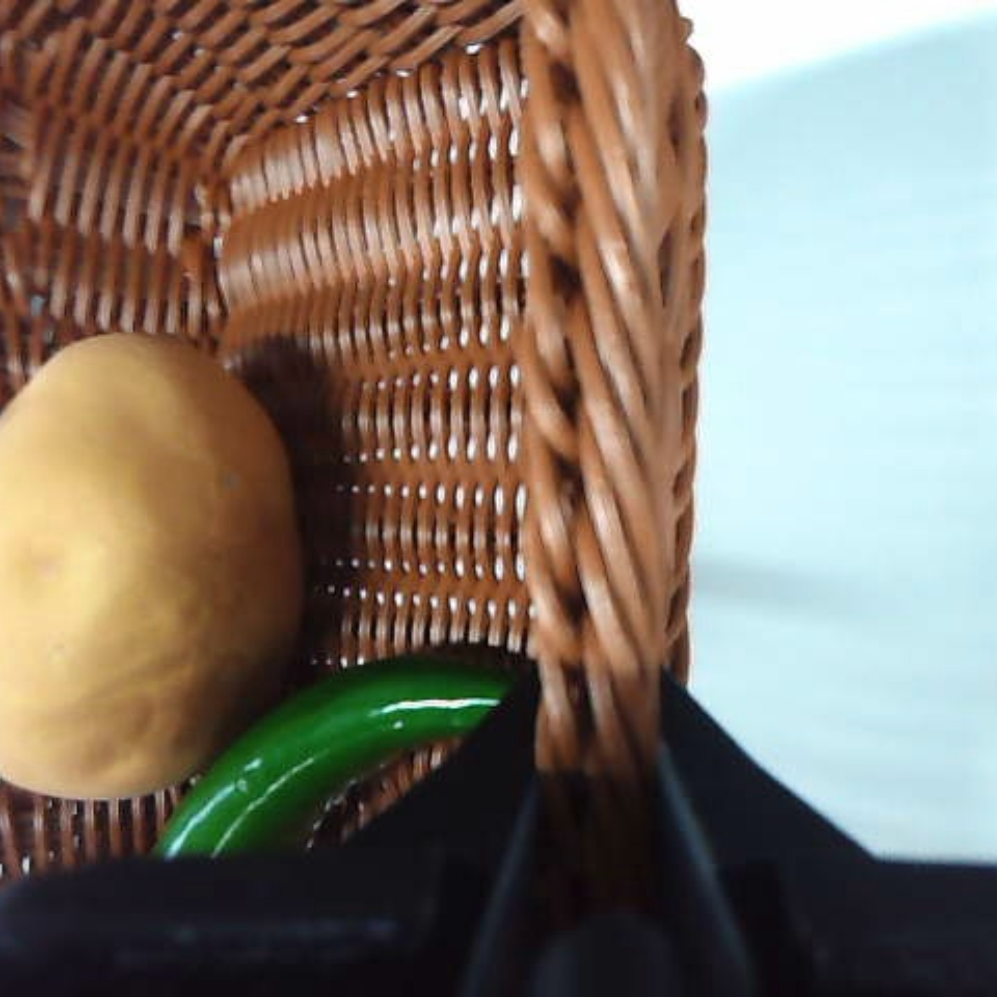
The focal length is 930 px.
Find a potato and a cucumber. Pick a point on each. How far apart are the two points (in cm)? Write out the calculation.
Potato: at (113, 563), depth ≈ 16.4 cm
Cucumber: at (320, 759), depth ≈ 16.4 cm
Difference across the image ≈ 5.0 cm
Depth difference = 16.4 - 16.4 = 0.0 cm
Straight-line distance = √(difference across the image² + depth difference²) = √(5.0² + 0.0²) = 5.0 cm
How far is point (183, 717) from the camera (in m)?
0.18
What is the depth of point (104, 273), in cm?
23.0
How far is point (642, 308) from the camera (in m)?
0.10
